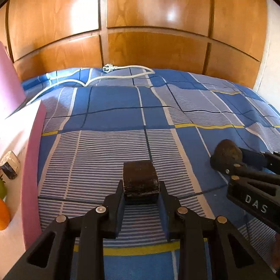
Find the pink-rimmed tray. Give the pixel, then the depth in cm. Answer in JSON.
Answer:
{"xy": [33, 164], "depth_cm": 11.5}

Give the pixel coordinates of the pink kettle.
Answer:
(2, 80)

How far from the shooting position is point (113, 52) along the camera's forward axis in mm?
362

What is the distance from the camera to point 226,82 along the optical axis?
39.9cm

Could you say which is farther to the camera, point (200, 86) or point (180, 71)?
point (180, 71)

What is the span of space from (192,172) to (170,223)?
8.0 cm

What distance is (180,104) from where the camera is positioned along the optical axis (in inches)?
9.58

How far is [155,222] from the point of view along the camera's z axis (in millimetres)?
95

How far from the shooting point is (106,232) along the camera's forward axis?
5.9 centimetres

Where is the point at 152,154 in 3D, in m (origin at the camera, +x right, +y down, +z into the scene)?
(0.014, 0.017, 0.152)

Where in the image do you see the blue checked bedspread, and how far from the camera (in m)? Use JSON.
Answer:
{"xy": [120, 112], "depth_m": 0.214}

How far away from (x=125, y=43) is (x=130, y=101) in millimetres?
271

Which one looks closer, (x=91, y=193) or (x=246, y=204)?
(x=246, y=204)

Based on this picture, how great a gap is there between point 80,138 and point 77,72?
317mm

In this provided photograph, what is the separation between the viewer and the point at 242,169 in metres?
0.089

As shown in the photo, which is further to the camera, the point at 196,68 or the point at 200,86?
the point at 196,68

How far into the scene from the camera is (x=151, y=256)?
0.072 metres

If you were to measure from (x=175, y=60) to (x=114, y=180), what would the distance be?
0.455 metres

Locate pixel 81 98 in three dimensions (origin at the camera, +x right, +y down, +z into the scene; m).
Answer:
(-0.117, -0.086, 0.240)

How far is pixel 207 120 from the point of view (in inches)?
8.14
